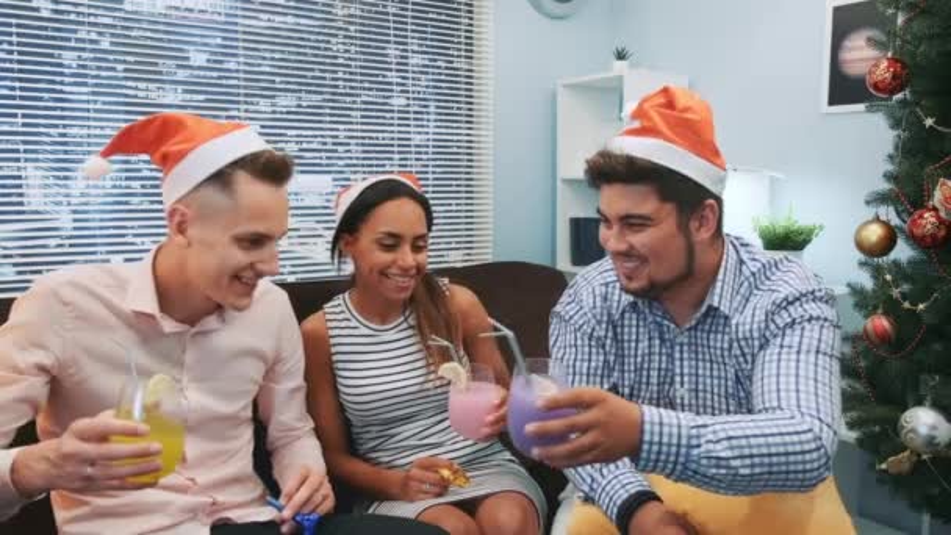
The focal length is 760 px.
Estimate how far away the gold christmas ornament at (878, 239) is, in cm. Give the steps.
Edge pixels: (853, 237), (897, 237)
Physical size ≈ 12.9 cm
Size in pixels = 897 - 853 = 44 px
Depth = focal length * physical size / size in pixels = 760 * 12.9 / 44 = 222.8 cm
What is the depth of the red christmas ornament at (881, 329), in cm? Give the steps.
Edge pixels: (879, 312), (879, 345)
Physical size ≈ 9.8 cm
Size in pixels = 345 - 312 = 33 px
Depth = focal length * physical size / size in pixels = 760 * 9.8 / 33 = 225.7 cm
